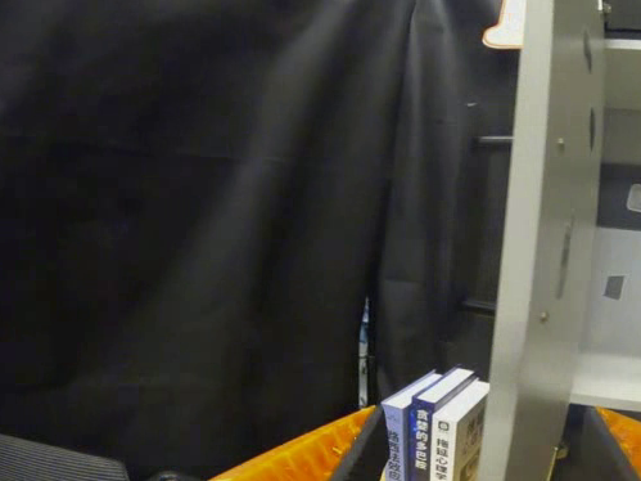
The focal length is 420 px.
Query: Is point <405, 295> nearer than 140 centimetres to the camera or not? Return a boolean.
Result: true
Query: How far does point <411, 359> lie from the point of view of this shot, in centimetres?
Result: 78.5
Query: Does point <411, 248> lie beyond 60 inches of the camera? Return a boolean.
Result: false
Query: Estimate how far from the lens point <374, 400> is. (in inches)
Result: 32.4
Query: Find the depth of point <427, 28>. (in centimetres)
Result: 80.2
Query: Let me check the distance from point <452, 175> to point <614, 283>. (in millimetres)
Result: 399
